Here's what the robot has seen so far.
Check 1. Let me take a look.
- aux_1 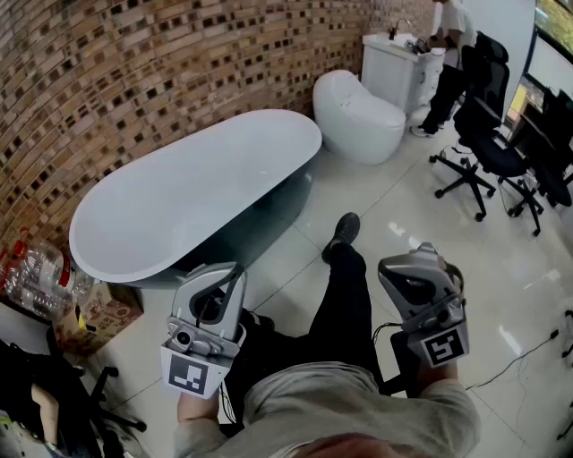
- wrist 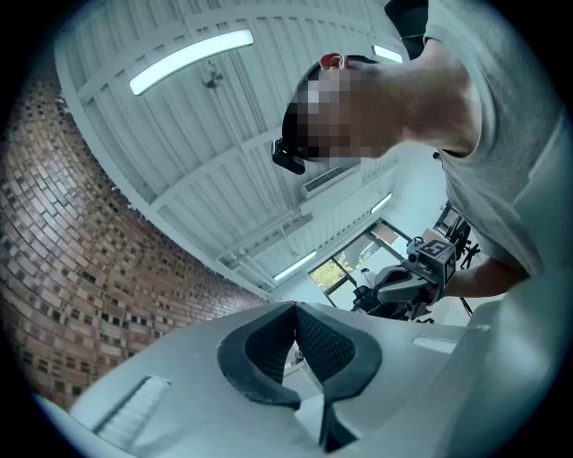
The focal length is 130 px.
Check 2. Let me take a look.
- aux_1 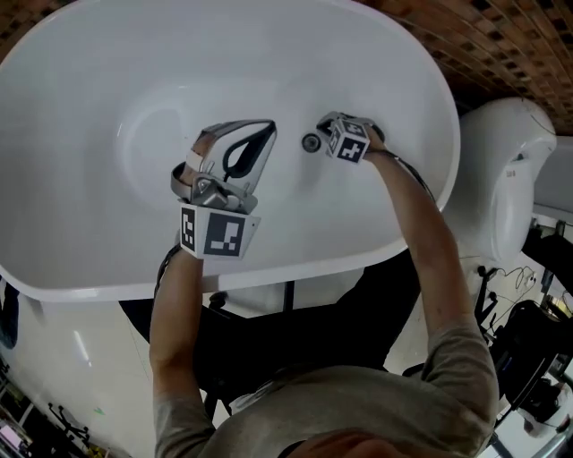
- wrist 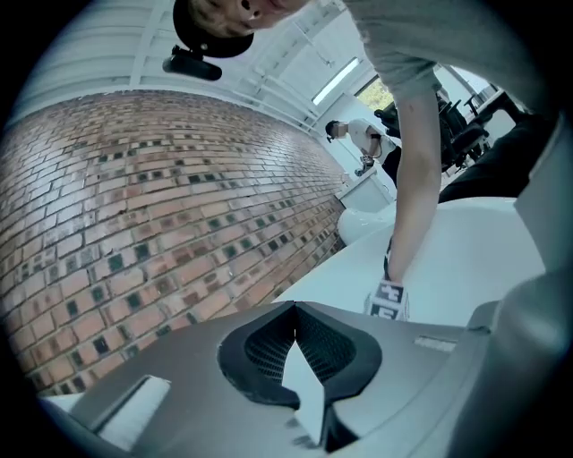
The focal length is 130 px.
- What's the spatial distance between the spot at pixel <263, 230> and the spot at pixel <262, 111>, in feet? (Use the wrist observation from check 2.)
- about 6.5 ft
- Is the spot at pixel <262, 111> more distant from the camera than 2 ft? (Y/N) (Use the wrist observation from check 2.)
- Y
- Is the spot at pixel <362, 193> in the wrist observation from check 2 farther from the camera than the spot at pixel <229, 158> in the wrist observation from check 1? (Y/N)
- N
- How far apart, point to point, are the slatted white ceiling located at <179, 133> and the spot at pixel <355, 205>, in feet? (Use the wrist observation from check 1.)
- about 12.4 ft
